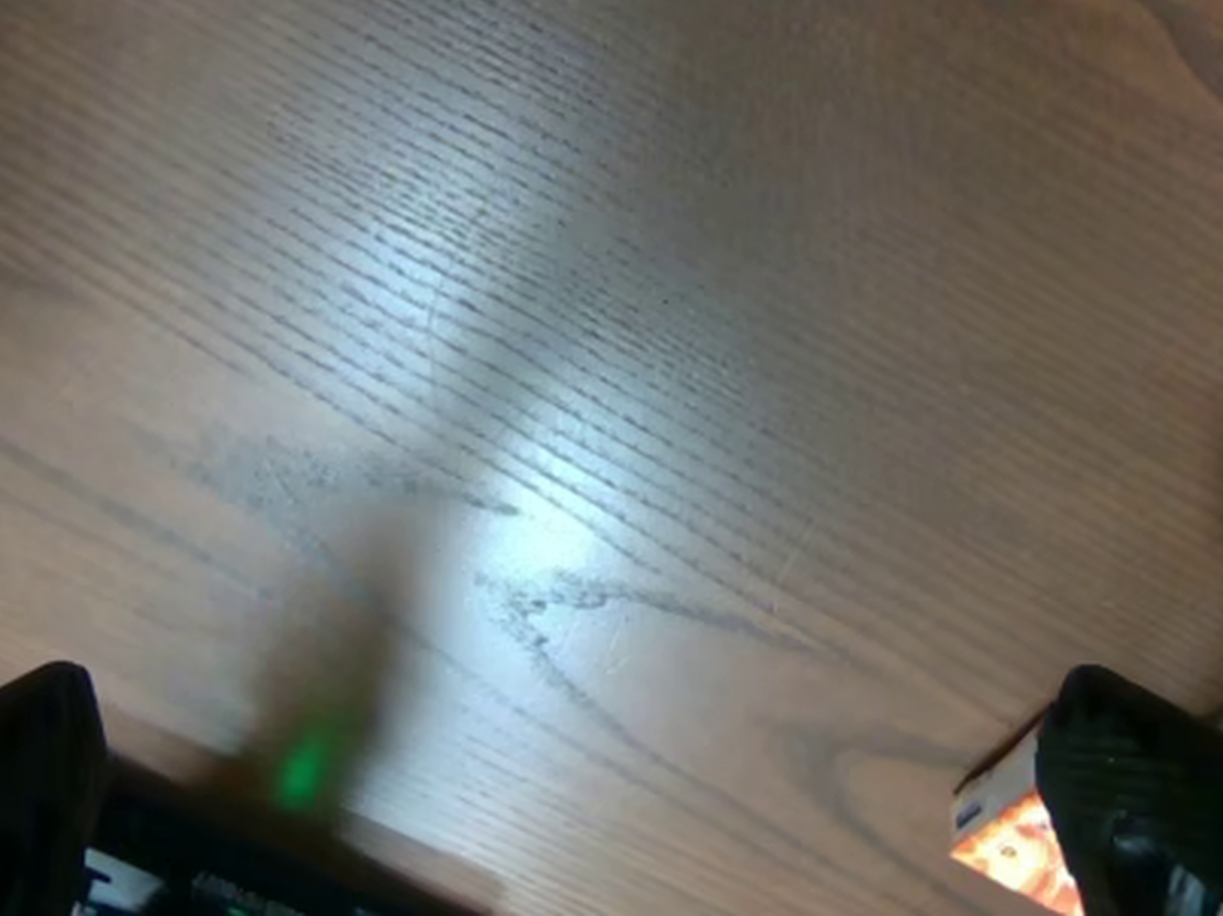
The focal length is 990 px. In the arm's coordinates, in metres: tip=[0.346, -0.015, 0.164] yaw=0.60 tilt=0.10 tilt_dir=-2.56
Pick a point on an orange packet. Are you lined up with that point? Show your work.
Orange packet: at (996, 844)
Where the gripper would land: (635, 203)
Error right in the picture ≈ 0.129 m
Error up in the picture ≈ -0.207 m
Picture right, in the arm's axes = (cos(yaw), sin(yaw)) = (cos(0.60), sin(0.60)) = (0.825, 0.565)
Picture up, in the arm's axes = (-sin(yaw), cos(yaw)) = (-0.565, 0.825)
Move = error right × picture right + error up × picture up = 0.129 × (0.825, 0.565) + (-0.207) × (-0.565, 0.825) = (0.223, -0.098) m
Target = tip + move = (0.346, -0.015) + (0.223, -0.098) = (0.569, -0.113) m
Distance to move = √(0.223² + (-0.098)²) = 0.244 m
Lined up (within 0.02 m)? 0.244 ≥ 0.02, so no
